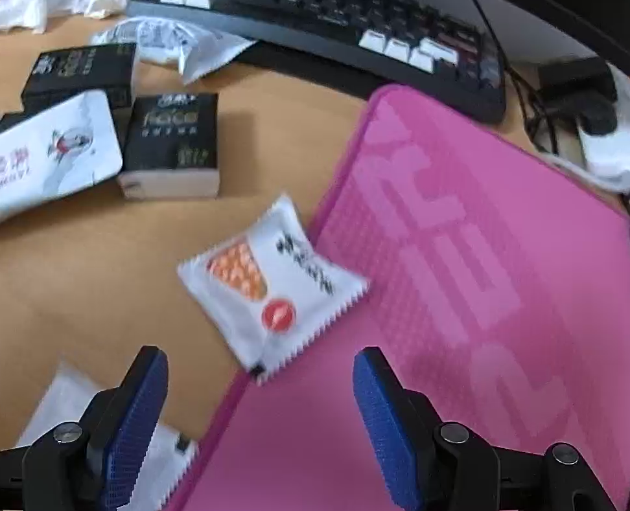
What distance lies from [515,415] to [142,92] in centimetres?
27.5

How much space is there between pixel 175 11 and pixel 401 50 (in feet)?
0.57

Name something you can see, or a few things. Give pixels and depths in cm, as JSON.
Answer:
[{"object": "pink mat", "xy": [488, 270], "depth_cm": 19.5}]

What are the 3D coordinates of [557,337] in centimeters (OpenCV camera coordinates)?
(13.1, 4.3, 18.3)

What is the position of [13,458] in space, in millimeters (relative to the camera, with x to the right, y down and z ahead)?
(-62, 45, 59)

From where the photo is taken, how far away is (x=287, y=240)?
161 mm

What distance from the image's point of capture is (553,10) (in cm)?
17.5

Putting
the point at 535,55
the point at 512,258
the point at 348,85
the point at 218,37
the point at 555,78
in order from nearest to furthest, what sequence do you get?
the point at 512,258, the point at 218,37, the point at 348,85, the point at 555,78, the point at 535,55

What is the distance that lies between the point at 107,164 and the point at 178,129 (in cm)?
4.0

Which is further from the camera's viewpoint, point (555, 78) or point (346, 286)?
point (555, 78)

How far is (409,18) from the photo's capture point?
276 mm

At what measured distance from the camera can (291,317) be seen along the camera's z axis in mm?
150

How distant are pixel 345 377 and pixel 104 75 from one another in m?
0.18

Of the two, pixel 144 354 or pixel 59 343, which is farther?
pixel 59 343

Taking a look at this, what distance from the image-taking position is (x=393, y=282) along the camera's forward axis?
0.590 feet

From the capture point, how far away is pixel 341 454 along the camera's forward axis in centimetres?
13.8

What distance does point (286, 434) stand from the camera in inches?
5.45

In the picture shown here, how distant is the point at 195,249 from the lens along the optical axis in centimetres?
17.3
